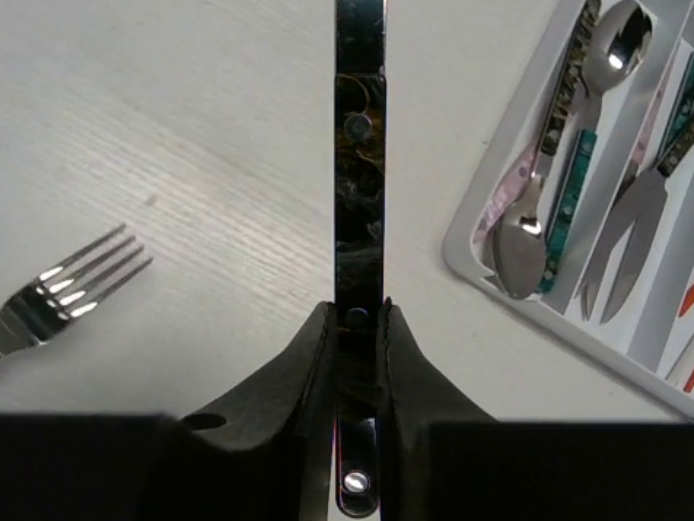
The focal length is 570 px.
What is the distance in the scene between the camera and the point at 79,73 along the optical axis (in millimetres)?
301

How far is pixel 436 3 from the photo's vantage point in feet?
1.20

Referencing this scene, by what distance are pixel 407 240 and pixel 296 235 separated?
6.8 cm

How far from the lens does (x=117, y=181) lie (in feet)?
0.99

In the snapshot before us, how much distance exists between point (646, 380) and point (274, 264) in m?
0.26

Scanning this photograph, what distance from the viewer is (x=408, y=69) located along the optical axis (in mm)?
356

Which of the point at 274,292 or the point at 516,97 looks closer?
the point at 274,292

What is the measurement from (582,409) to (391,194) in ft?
0.64

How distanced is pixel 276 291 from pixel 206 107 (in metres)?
0.11

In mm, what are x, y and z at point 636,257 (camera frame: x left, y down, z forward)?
(-205, -2, 391)

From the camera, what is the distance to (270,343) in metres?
0.32

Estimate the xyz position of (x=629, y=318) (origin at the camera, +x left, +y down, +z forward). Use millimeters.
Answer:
(-198, 41, 388)

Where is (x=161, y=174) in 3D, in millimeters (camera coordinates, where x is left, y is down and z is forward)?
(99, -46, 309)

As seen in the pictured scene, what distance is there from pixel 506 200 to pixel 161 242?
209mm

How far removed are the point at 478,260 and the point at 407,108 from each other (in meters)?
0.10

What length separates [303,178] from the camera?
33.2 cm

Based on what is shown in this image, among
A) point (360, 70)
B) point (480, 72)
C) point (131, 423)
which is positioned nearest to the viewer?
point (131, 423)

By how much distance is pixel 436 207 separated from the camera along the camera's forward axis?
355mm

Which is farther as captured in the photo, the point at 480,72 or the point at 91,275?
the point at 480,72

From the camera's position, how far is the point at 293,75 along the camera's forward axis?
335 millimetres

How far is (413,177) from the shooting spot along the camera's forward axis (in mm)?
352

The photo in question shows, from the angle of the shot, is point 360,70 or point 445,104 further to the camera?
point 445,104

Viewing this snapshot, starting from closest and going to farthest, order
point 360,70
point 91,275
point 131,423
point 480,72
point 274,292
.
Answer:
point 131,423 < point 360,70 < point 91,275 < point 274,292 < point 480,72
